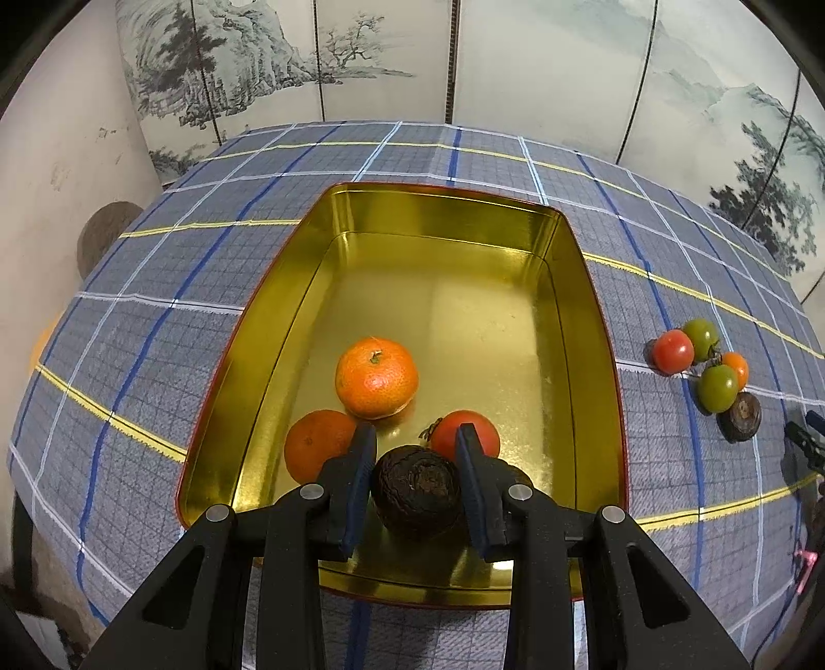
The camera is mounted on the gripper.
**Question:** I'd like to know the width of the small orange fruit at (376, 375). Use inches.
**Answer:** Around 1.5 inches

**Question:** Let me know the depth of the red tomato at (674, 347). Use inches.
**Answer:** Around 6.4 inches

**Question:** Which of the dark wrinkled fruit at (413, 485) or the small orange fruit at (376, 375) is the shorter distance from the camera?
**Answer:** The dark wrinkled fruit

